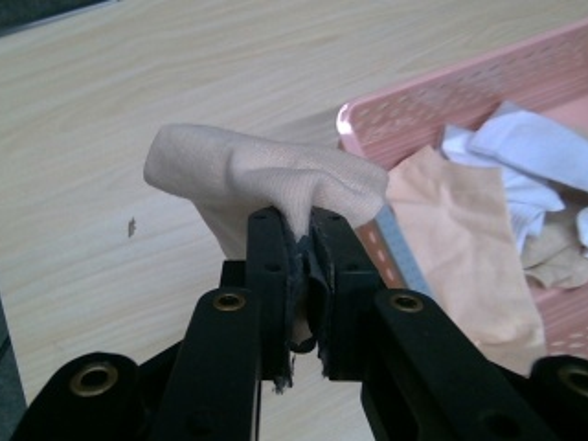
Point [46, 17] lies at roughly 1079 mm from the camera.
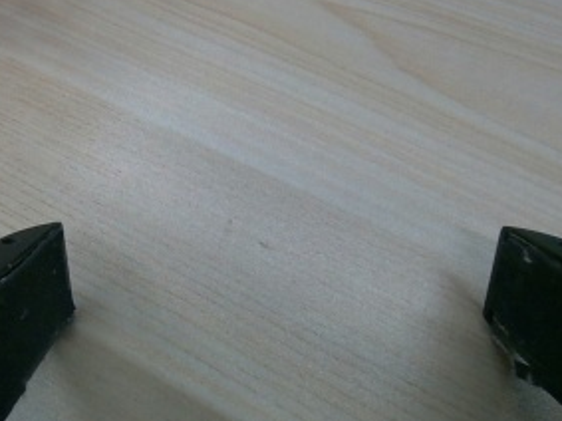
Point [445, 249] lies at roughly 111 mm from the camera.
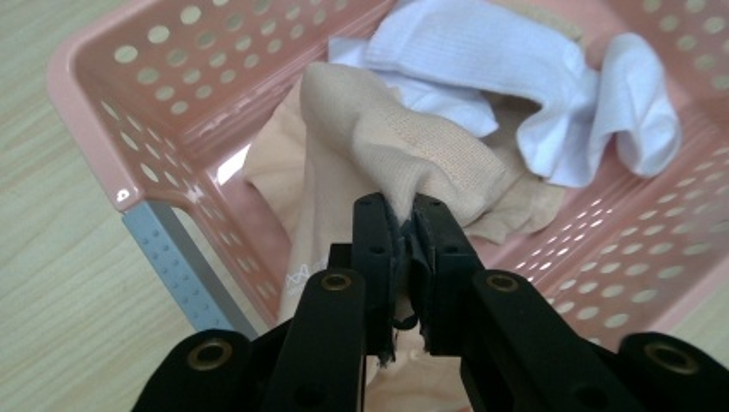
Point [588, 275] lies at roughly 186 mm from the camera.
